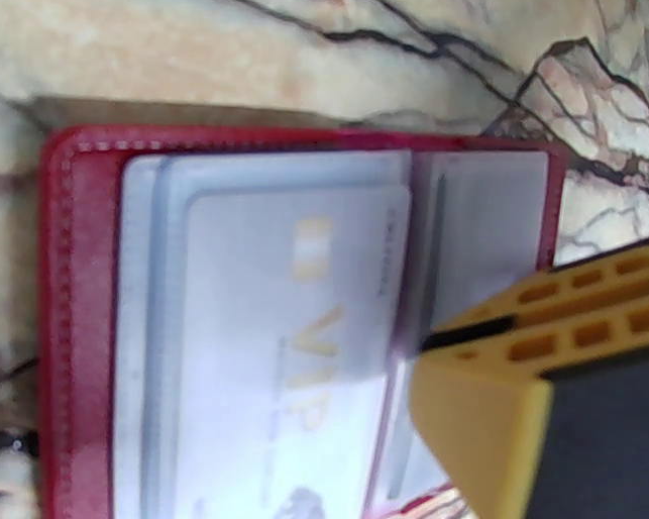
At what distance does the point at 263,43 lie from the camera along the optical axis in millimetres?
118

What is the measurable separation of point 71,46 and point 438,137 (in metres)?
0.088

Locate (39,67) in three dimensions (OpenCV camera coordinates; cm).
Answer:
(-4.2, -2.9, 9.1)

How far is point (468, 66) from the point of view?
0.161 m

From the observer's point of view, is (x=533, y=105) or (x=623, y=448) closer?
(x=623, y=448)

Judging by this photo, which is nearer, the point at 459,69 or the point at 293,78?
the point at 293,78

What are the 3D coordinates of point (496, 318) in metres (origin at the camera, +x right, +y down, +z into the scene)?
(0.035, 0.012, 0.133)

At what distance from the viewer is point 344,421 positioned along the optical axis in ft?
0.473

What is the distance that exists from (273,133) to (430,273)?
0.054 metres

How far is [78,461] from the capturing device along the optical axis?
0.106 m

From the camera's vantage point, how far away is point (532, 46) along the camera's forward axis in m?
0.182

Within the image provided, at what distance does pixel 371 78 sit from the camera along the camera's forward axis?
13.9 cm

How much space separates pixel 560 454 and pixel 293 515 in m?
0.064

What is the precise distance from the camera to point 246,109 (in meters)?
0.119

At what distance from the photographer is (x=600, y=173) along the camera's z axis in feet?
0.758

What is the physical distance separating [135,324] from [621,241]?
222 mm

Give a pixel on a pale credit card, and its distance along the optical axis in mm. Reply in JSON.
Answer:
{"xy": [274, 350], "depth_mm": 124}

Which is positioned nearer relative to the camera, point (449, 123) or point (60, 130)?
point (60, 130)
